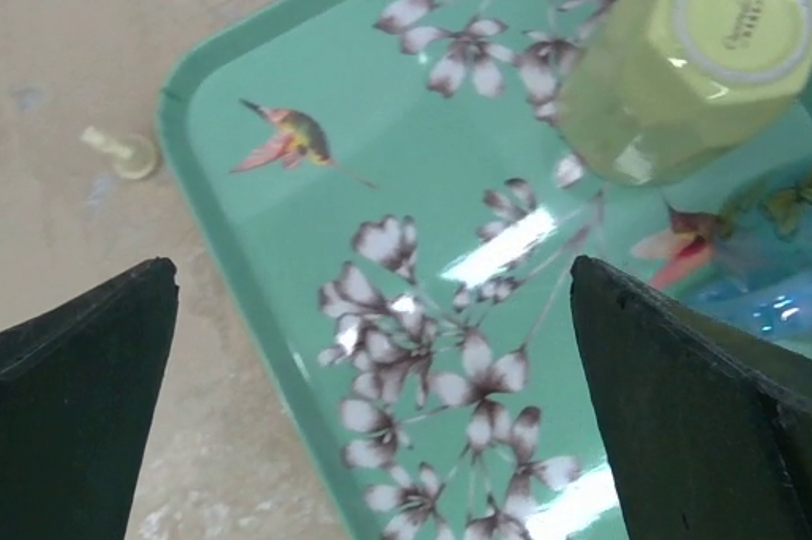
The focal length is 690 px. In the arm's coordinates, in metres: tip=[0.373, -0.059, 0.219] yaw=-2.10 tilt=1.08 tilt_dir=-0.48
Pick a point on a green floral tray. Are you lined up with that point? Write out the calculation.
Green floral tray: at (400, 204)
Spot straight below the gripper: (411, 348)
Offset right in the image ≈ -0.003 m
Offset up in the image ≈ 0.071 m
Image right, in the arm's axes = (cos(yaw), sin(yaw)) = (cos(-2.10), sin(-2.10)) = (-0.505, -0.863)
Image up, in the arm's axes = (-sin(yaw), cos(yaw)) = (0.863, -0.505)
Move = offset right × image right + offset up × image up = -0.003 × (-0.505, -0.863) + 0.071 × (0.863, -0.505) = (0.063, -0.033) m
New position = tip + move = (0.373, -0.059) + (0.063, -0.033) = (0.436, -0.092) m
Distance to move = √(0.063² + (-0.033)²) = 0.071 m
Lined up (within 0.02 m)? 0.071 ≥ 0.02, so no
